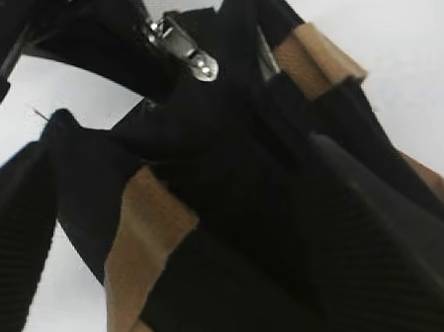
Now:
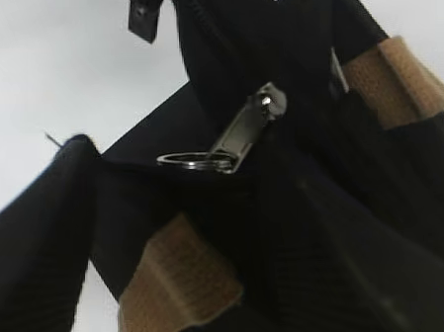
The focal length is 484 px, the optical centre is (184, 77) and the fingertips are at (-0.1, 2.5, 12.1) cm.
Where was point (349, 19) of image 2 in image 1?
[272, 11]
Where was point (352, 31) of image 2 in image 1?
[275, 20]
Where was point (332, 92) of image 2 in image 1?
[263, 71]
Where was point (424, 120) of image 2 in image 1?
[334, 87]
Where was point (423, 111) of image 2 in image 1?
[331, 79]
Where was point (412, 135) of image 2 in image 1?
[327, 100]
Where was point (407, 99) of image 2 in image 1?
[320, 71]
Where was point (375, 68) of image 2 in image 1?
[294, 49]
